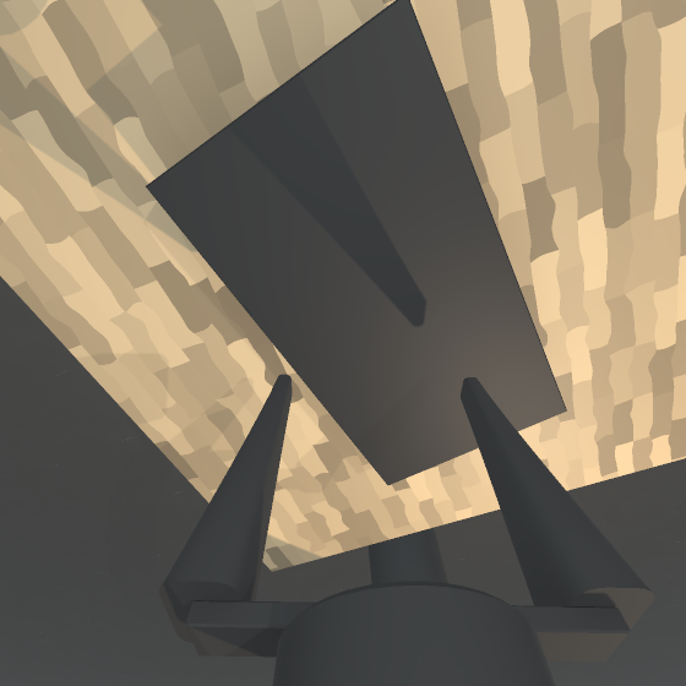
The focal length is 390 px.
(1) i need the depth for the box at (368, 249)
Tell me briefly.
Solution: It's about 18.6 centimetres away.
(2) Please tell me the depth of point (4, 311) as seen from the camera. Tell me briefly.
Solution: Around 88.2 centimetres.
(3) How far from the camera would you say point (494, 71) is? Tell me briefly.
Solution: 18.3 centimetres or so.
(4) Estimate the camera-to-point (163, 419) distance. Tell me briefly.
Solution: Looks like 28.3 centimetres.
